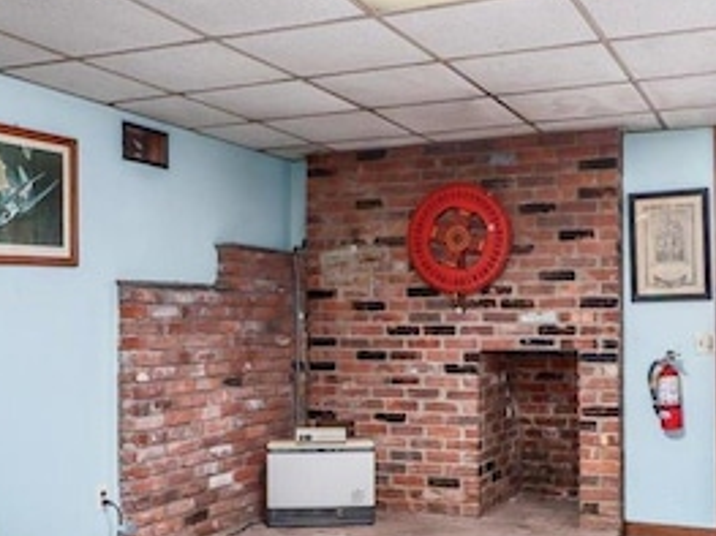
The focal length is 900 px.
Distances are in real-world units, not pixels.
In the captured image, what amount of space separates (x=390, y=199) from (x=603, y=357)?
1.58 meters

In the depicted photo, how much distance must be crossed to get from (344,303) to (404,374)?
595mm

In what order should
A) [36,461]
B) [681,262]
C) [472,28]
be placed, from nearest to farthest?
[472,28], [36,461], [681,262]

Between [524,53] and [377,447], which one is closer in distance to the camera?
[524,53]

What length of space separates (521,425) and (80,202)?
10.3 ft

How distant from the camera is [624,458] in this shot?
16.1 ft

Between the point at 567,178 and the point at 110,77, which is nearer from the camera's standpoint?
the point at 110,77

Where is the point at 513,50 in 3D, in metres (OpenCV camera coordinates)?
(0.61, -0.84, 3.51)

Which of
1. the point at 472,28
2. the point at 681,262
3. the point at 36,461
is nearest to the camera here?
the point at 472,28

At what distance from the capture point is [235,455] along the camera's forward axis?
5.09m

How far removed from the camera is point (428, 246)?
17.5 feet

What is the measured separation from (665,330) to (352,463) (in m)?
1.90

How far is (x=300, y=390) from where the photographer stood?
5.67 metres

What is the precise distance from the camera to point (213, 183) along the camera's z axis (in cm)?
515

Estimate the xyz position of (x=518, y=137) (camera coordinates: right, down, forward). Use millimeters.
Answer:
(925, -736, 5134)

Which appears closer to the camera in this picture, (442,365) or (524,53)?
(524,53)

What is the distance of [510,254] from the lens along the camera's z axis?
16.9 ft

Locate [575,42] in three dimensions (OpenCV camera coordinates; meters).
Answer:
(0.82, -0.84, 3.40)

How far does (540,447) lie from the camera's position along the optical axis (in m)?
5.77

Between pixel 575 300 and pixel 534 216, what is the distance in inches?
21.1

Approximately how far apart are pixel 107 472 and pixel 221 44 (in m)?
2.11

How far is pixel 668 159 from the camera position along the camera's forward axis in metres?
4.91

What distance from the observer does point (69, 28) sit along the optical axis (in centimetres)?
331
